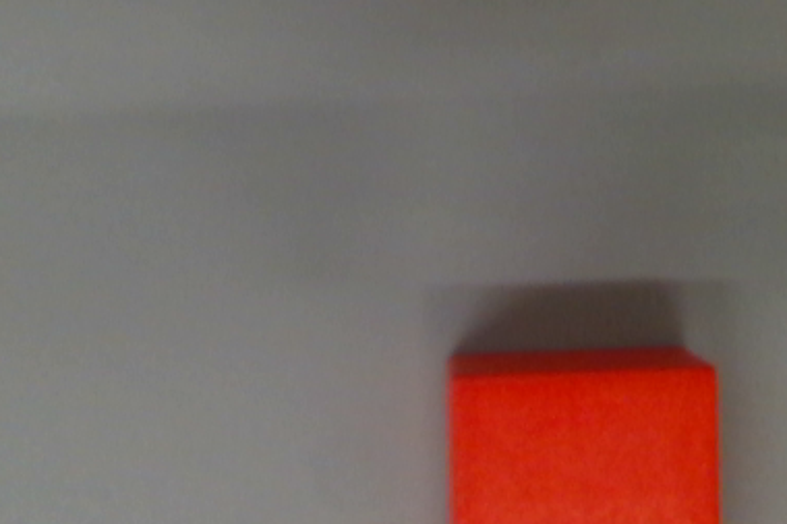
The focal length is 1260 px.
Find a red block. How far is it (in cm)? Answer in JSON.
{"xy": [583, 448], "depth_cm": 21.1}
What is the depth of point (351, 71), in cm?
22.7
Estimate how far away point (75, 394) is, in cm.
22.7
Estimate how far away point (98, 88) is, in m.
0.225
